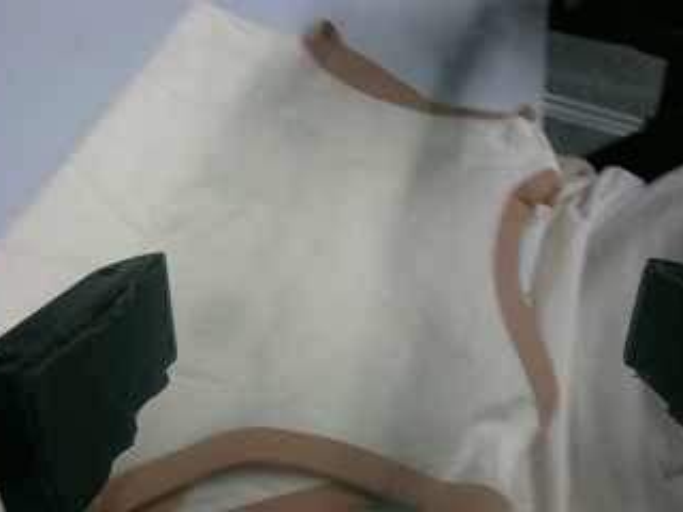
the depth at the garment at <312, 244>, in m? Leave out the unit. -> 0.21
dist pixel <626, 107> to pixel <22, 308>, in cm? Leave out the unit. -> 153
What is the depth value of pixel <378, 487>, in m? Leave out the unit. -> 0.16
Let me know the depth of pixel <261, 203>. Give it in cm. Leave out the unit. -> 22
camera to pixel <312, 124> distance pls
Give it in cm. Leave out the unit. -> 25
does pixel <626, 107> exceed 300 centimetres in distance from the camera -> no
